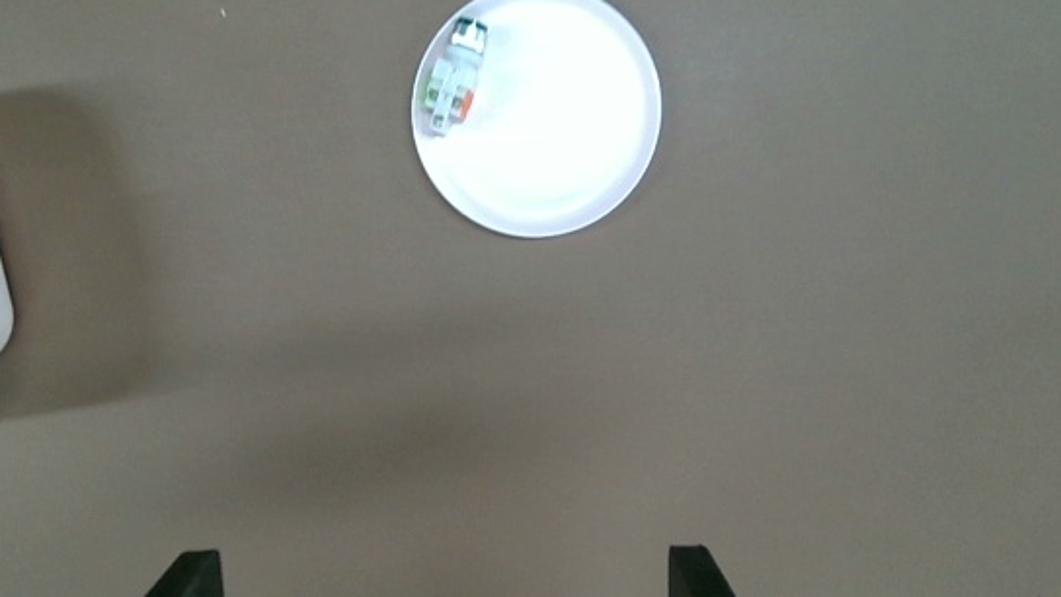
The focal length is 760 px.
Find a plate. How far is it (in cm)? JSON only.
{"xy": [554, 143], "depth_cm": 57.7}
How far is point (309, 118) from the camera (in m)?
0.59
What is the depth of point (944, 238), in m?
0.58
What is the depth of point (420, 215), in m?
0.59
